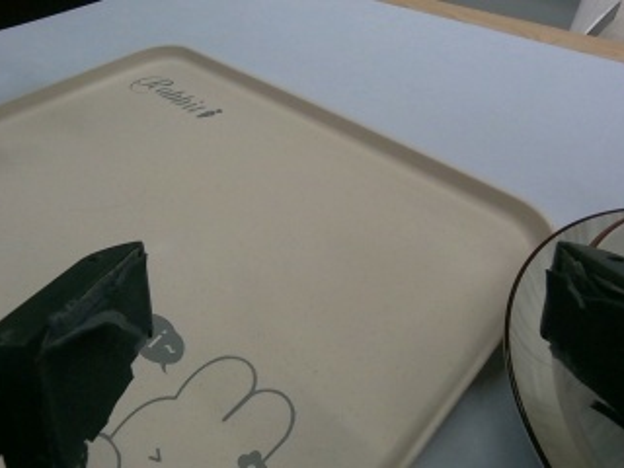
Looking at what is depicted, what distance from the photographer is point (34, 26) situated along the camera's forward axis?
1.503 feet

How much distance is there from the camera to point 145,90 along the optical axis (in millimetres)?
352

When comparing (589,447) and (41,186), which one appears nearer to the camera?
(589,447)

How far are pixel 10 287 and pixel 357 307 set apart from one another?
177mm

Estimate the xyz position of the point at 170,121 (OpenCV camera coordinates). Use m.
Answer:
(-0.106, -0.084, 0.317)

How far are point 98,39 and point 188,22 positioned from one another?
9.5 centimetres

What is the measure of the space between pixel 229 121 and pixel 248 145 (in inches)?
1.40

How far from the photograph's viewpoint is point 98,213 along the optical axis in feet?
0.822

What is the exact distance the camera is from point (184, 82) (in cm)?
35.8

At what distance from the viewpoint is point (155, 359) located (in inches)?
7.24

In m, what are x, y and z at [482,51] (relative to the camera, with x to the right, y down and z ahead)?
(0.156, -0.167, 0.386)

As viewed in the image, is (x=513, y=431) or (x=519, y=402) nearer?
(x=519, y=402)

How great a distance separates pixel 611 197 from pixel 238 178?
224 mm

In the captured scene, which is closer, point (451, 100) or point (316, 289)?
point (316, 289)

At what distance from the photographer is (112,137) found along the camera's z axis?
30.6 cm

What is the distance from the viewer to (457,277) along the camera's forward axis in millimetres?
209

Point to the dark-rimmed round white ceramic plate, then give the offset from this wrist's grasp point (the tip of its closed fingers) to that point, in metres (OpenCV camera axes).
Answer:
(527, 330), offset (0.072, 0.030, 0.046)

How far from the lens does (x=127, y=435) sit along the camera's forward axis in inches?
6.39
